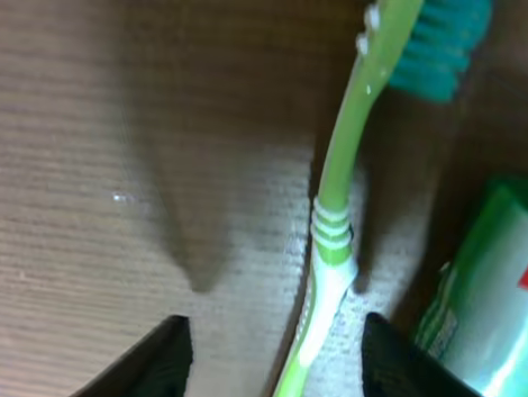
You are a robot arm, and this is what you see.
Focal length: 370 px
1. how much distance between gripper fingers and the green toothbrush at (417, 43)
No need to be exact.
7 cm
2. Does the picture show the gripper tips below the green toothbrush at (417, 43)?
yes
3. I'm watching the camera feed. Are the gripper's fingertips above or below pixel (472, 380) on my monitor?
above
